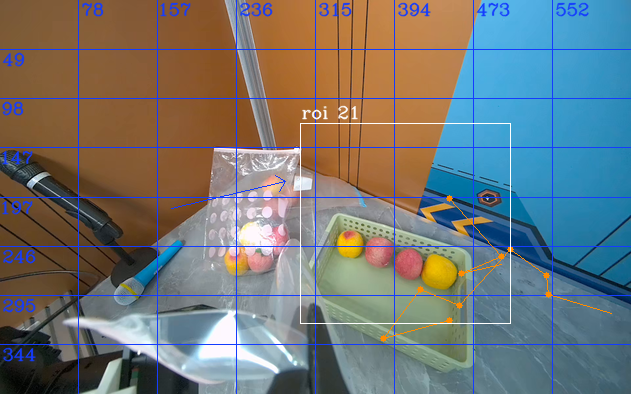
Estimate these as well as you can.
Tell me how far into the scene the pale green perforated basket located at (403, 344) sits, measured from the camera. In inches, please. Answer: It's 15.1 in away.
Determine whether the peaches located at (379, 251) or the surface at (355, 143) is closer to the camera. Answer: The peaches located at (379, 251) is nearer.
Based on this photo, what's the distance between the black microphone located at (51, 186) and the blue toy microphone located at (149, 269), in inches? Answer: It comes to 10.0 in.
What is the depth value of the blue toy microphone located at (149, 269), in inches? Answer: Estimated at 22.2 in.
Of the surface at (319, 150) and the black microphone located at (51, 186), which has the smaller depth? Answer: The black microphone located at (51, 186) is nearer the lens.
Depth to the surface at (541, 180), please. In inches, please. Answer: Maybe 17.3 in.
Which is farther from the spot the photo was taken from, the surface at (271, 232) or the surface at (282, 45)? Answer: The more distant is the surface at (282, 45).
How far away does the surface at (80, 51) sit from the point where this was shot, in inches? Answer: I'd say 18.2 in.
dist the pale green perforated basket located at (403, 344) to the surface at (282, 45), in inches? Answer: It's about 29.2 in.
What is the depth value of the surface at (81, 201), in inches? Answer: About 18.3 in.
